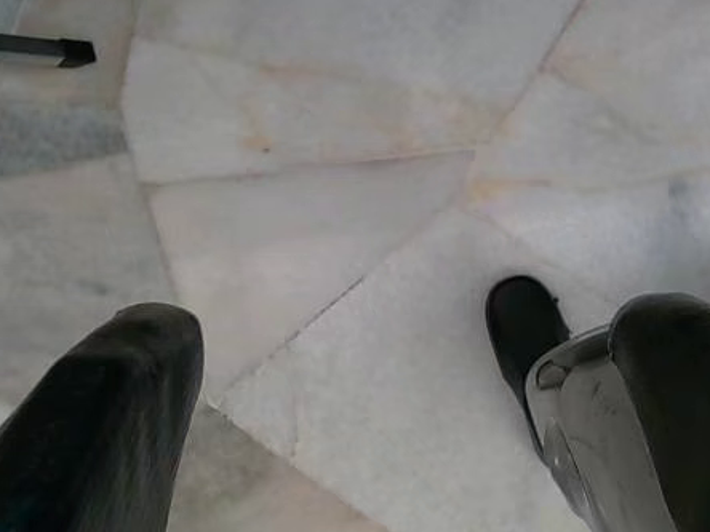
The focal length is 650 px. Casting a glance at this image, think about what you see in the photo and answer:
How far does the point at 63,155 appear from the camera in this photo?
699 millimetres

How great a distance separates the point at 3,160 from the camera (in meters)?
0.71

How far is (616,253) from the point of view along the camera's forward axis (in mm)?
613

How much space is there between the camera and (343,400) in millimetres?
655

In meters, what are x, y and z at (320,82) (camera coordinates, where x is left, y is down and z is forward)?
(0.034, -0.181, 0.649)

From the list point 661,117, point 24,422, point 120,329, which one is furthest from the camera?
point 661,117

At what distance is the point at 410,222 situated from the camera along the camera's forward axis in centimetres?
63.9

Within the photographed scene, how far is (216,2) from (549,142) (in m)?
0.36

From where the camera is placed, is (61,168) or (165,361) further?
(61,168)

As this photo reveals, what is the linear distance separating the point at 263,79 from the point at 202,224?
159 millimetres

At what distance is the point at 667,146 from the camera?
603 millimetres

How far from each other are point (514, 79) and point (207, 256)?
351mm

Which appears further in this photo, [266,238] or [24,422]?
[266,238]

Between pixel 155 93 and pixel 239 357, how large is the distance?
0.28 m

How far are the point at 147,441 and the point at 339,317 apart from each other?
57.8 cm

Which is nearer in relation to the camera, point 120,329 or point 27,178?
point 120,329

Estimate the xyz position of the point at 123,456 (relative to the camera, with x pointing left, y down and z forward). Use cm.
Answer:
(2.4, 2.0, 6.8)

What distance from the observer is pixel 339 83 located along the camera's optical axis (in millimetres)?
646

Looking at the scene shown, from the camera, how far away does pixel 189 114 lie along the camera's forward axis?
2.209 feet

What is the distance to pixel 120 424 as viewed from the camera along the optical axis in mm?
67

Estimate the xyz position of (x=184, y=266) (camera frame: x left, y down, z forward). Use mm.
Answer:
(177, 0, 680)

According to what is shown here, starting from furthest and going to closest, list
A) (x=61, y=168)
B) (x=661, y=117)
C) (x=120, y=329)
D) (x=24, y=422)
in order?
(x=61, y=168), (x=661, y=117), (x=120, y=329), (x=24, y=422)

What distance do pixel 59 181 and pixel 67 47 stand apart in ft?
0.45
